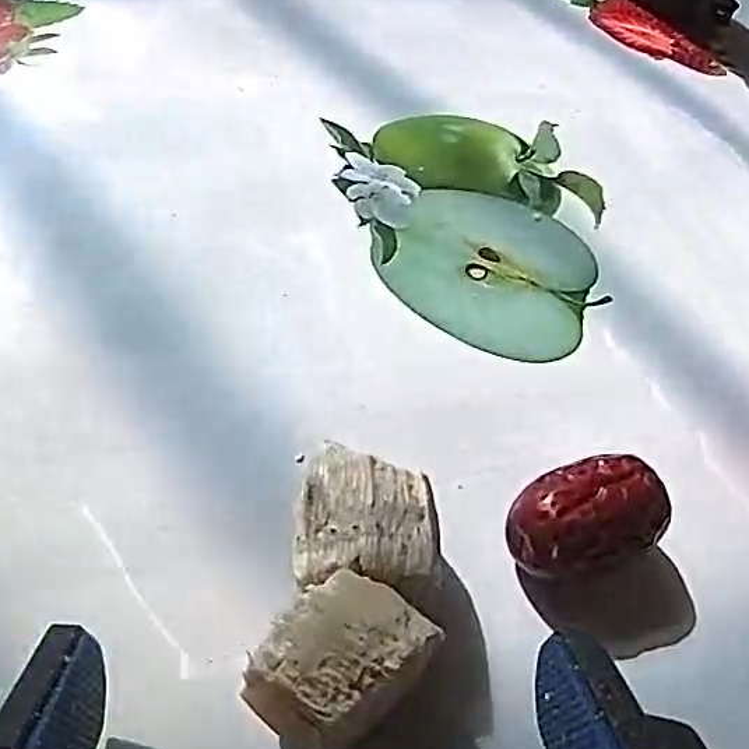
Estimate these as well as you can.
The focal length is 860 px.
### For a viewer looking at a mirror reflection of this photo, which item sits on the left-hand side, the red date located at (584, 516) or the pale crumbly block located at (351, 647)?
the red date

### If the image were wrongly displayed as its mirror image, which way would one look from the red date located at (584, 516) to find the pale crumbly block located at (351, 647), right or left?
right

